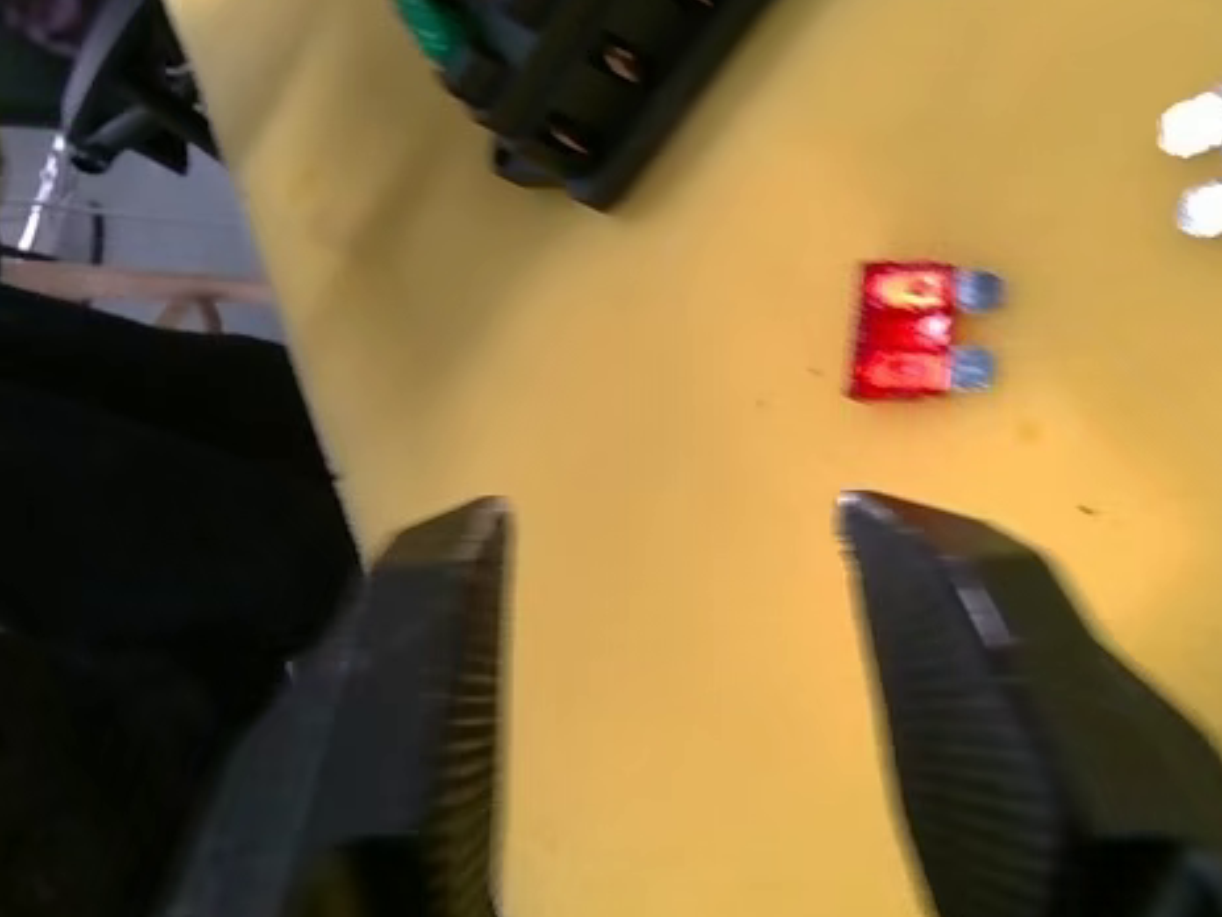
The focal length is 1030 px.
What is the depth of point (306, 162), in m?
0.28
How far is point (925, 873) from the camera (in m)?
0.08
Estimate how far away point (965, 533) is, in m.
0.08
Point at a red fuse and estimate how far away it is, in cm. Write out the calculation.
Position in the image: (912, 325)
Endpoints: (916, 395), (932, 264)
Apparent span = √((932 − 916)² + (395 − 264)²) = 132 px
Real span ≈ 1.7 cm
Depth = focal length × real span / apparent span = 1030 × 1.7 / 132 = 13.3 cm
